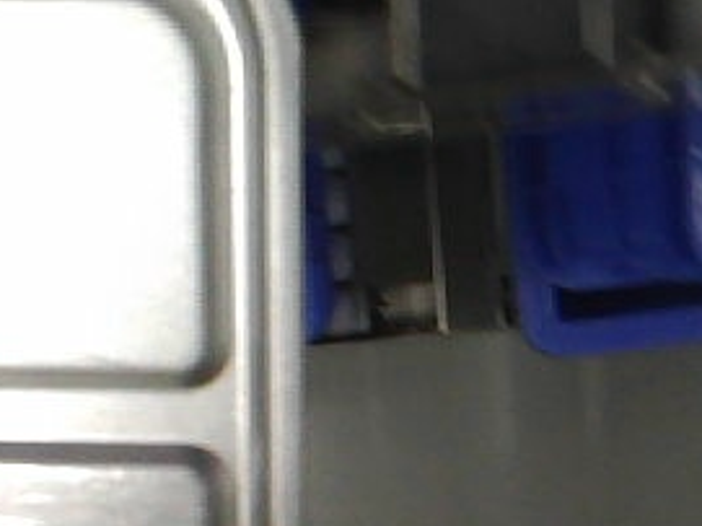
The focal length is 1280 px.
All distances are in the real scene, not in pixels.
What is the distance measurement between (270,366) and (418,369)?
2.839 ft

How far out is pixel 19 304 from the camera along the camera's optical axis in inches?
4.74

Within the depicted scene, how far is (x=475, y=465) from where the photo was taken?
0.990 m

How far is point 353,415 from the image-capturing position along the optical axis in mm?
986

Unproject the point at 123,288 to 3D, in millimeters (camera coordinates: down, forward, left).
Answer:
(2, 122, 22)

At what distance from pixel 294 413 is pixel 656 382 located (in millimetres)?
902

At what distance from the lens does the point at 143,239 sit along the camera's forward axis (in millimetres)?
123

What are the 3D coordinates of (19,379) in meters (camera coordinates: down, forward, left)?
(0.011, 0.121, 0.032)

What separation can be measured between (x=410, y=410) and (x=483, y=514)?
0.318 feet

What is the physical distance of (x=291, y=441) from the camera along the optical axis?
129 millimetres

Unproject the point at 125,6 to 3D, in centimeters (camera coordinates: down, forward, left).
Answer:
(-2.4, 12.0, 2.1)

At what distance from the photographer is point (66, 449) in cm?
12.3

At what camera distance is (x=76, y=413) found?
0.122 meters

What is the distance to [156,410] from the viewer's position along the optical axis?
124 millimetres

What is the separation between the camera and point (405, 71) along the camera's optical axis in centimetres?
26.3

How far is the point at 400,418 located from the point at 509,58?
0.747m

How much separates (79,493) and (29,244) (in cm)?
2.5
